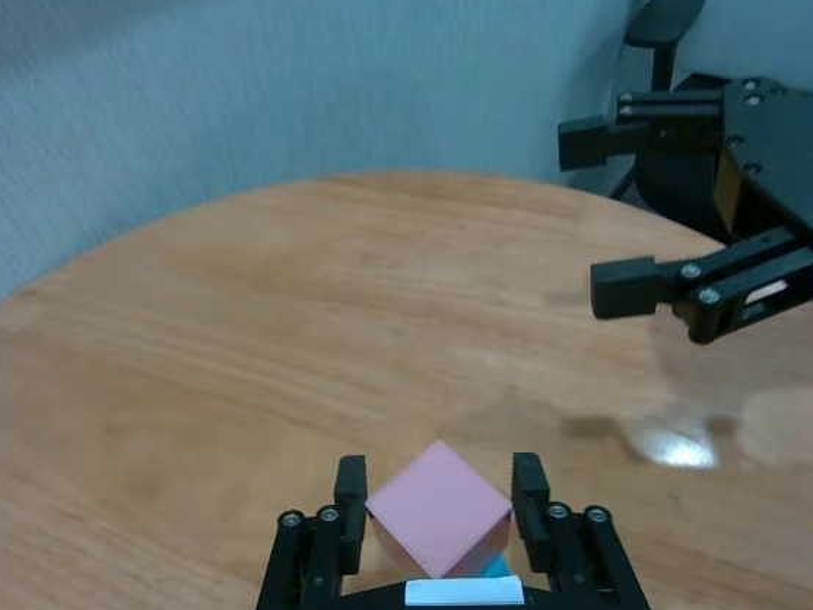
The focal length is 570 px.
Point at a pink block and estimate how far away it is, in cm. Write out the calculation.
Location: (437, 508)
Opposite edges: (398, 476), (487, 565)
Apparent size = sqrt((487 - 398)^2 + (565 - 476)^2) = 126 px
Real size: about 3.6 cm
Distance from the camera = focal length * real size / apparent size = 570 * 3.6 / 126 = 16.3 cm
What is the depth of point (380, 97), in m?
0.61
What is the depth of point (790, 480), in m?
0.25
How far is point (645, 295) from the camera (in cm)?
16.8
